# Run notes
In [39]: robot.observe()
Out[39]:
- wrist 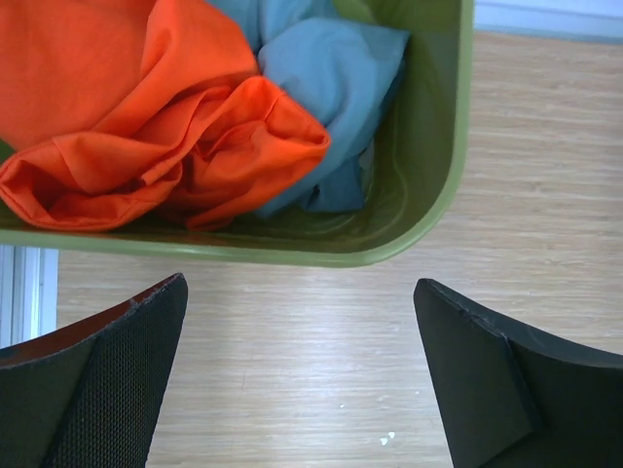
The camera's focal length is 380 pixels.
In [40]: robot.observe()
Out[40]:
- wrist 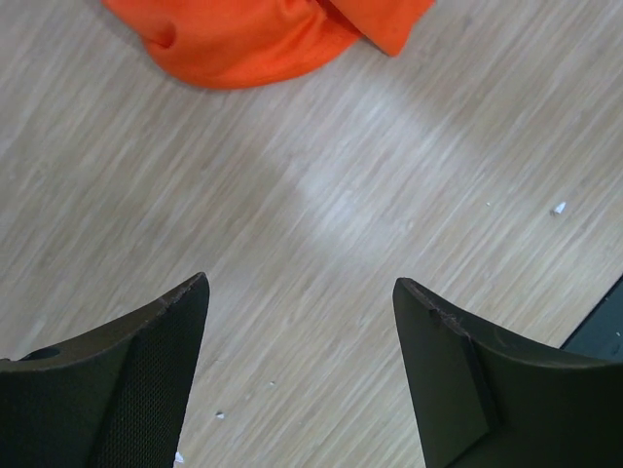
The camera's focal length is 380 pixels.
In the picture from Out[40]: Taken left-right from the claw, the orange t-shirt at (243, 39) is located 3.0 centimeters to the left.
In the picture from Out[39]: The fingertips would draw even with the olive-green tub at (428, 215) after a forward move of 6.6 centimeters.
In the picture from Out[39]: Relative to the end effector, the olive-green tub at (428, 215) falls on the right.
